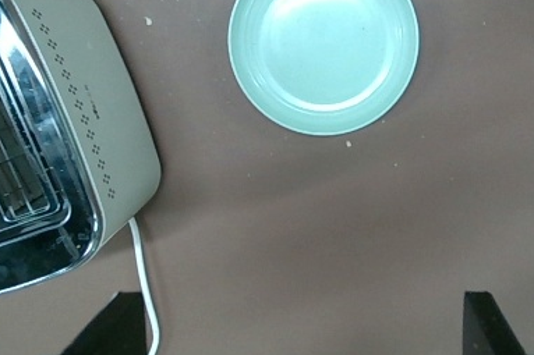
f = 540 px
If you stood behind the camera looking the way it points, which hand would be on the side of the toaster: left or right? Left.
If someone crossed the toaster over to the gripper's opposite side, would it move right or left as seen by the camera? Right.
